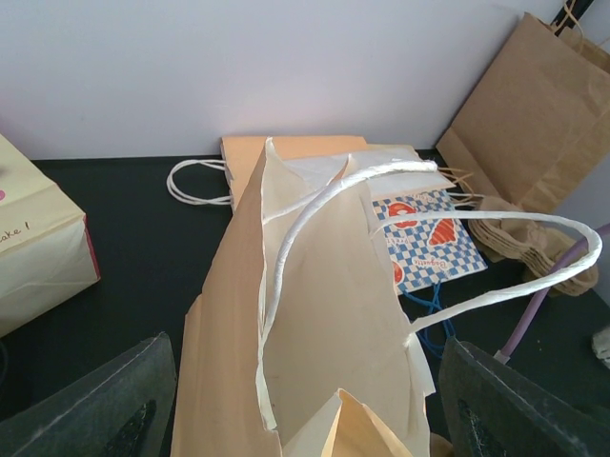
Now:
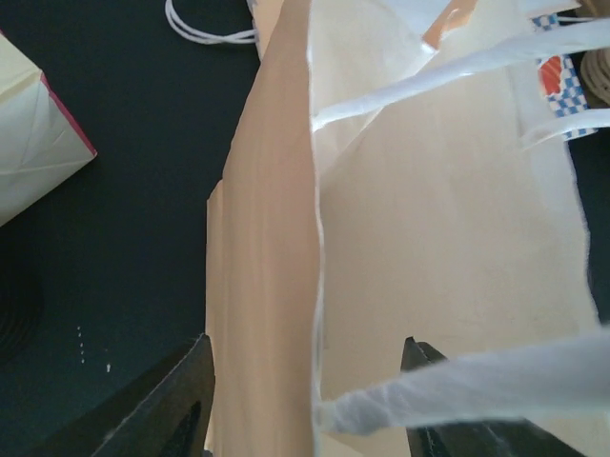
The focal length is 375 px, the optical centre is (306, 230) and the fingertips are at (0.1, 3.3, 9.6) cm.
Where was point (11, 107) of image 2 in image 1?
[59, 235]
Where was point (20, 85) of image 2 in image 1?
[69, 222]
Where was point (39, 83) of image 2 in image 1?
[81, 221]
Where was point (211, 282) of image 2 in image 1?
[185, 379]
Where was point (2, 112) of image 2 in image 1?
[52, 238]
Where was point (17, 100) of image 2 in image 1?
[64, 231]
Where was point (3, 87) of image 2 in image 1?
[58, 222]
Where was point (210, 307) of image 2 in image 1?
[182, 402]
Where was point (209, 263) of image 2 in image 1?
[184, 364]
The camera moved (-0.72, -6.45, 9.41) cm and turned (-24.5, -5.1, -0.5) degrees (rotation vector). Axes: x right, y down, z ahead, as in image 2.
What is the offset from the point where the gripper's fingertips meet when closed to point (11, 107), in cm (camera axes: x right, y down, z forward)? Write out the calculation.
In image 1: (59, 235)
Lens distortion: small
With the camera's turn undone = (59, 235) rotated by (24.5, 5.1, 0.5) degrees = (86, 67)
Parallax in x = 86 − 11 = 75 px
Pixels from centre = 86 − 306 = -220 px
Depth = (focal length × move right − pixels from centre × move ahead) ÷ parallax = (375 × (-0.72) − (-220) × 9.41) ÷ 75 = (-270 − (-2070.2)) ÷ 75 = 1800.2 ÷ 75 = 24.0 cm
Right of the camera ≈ -19.2 cm
Down from the camera ≈ -8.0 cm
Offset = (right, down, depth) − fingertips = (-19.2, -8.0, 24.0) − (0.1, 3.3, 9.6) = (-19.3, -11.3, 14.4) cm
Would closing now pinch that exact spot? no
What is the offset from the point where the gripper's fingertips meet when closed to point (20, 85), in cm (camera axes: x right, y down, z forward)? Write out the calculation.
In image 1: (69, 222)
Lens distortion: small
With the camera's turn undone = (69, 222) rotated by (24.5, 5.1, 0.5) degrees = (92, 52)
Parallax in x = 92 − 20 = 72 px
Pixels from centre = 92 − 306 = -214 px
Depth = (focal length × move right − pixels from centre × move ahead) ÷ parallax = (375 × (-0.72) − (-214) × 9.41) ÷ 72 = (-270 − (-2013.74)) ÷ 72 = 1743.74 ÷ 72 = 24.2 cm
Right of the camera ≈ -18.8 cm
Down from the camera ≈ -9.5 cm
Offset = (right, down, depth) − fingertips = (-18.8, -9.5, 24.2) − (0.1, 3.3, 9.6) = (-18.9, -12.8, 14.6) cm
Would closing now pinch that exact spot? no
